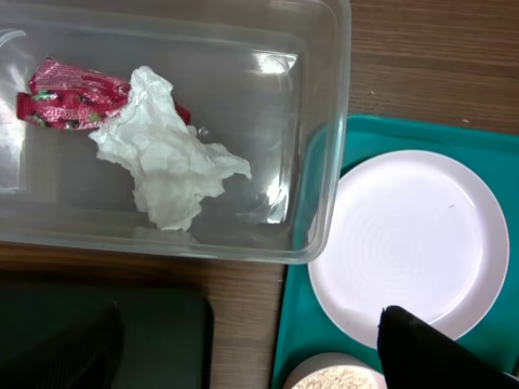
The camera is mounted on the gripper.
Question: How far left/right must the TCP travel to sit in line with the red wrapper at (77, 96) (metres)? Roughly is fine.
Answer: 0.14 metres to the left

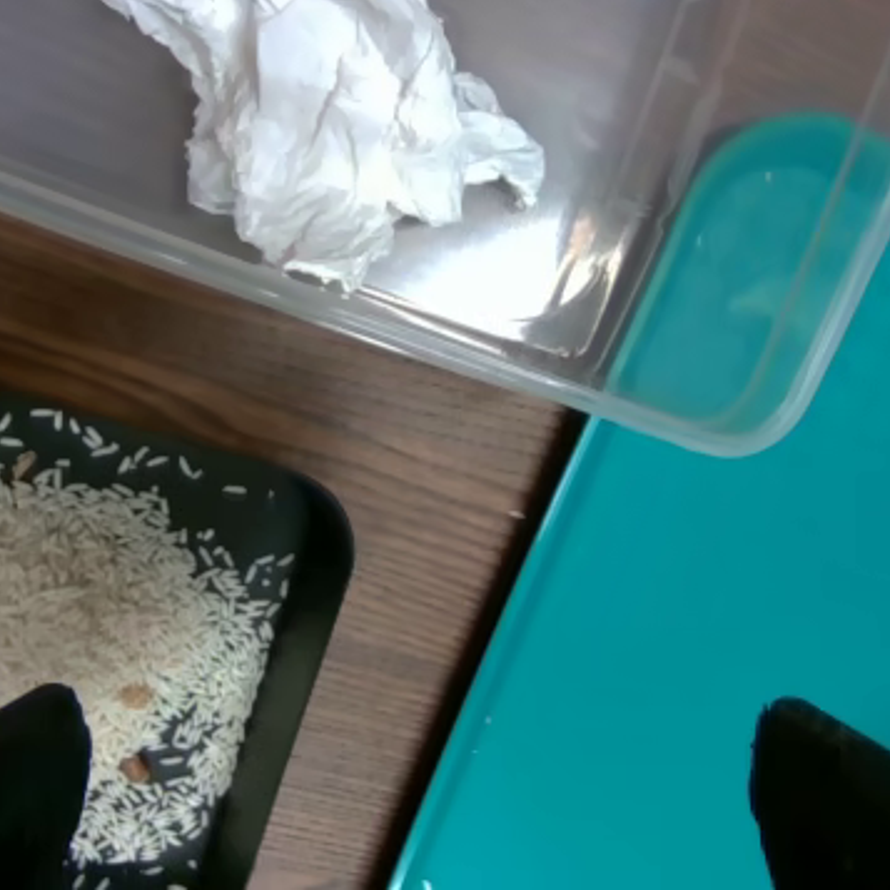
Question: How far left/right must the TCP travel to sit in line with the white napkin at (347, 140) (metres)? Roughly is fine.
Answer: 0.02 metres to the left

